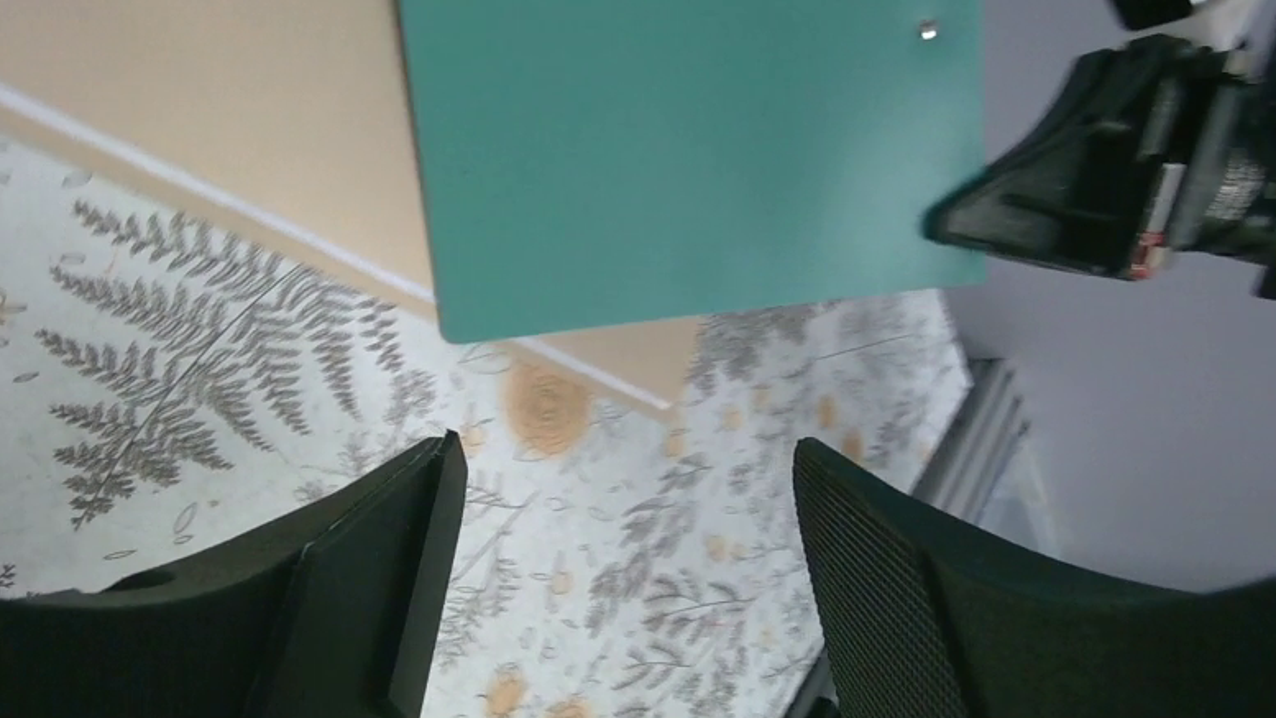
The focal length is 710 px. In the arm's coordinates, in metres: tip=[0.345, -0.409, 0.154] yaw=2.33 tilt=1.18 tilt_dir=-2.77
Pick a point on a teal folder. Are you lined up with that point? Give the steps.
Teal folder: at (700, 114)
Spot straight below the gripper: (360, 452)
Offset right in the image ~ 0.102 m
Offset up in the image ~ 0.138 m
Image right, in the arm's axes = (cos(yaw), sin(yaw)) = (cos(2.33), sin(2.33)) = (-0.688, 0.725)
Image up, in the arm's axes = (-sin(yaw), cos(yaw)) = (-0.725, -0.688)
Move = offset right * image right + offset up * image up = 0.102 * (-0.688, 0.725) + 0.138 * (-0.725, -0.688) = (-0.170, -0.021) m
New position = tip + move = (0.345, -0.409) + (-0.170, -0.021) = (0.175, -0.430) m
Length of the move = sqrt((-0.170)**2 + (-0.021)**2) = 0.171 m
Lined up (within 0.02 m)? 0.171 >= 0.02, so no
